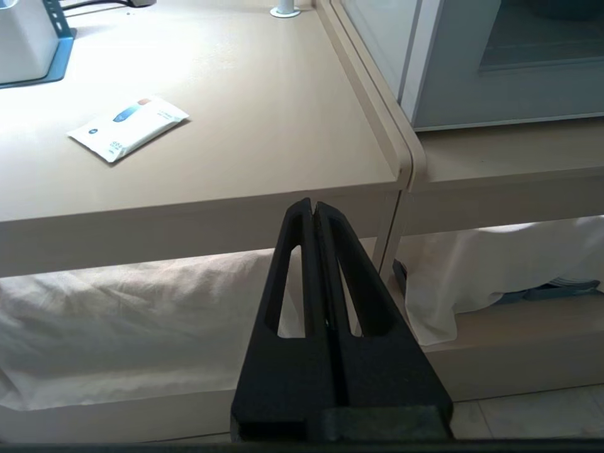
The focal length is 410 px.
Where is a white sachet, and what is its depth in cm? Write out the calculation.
Pixel: (122, 129)
Edge pixels: (89, 148), (172, 105)
Size in pixels = sqrt((172 - 89)^2 + (148 - 105)^2) = 93 px
True size: about 12.0 cm
Distance = focal length * true size / size in pixels = 410 * 12.0 / 93 = 52.9 cm
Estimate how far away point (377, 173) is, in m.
0.453
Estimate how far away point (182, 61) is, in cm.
64.1
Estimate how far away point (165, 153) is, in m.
0.491
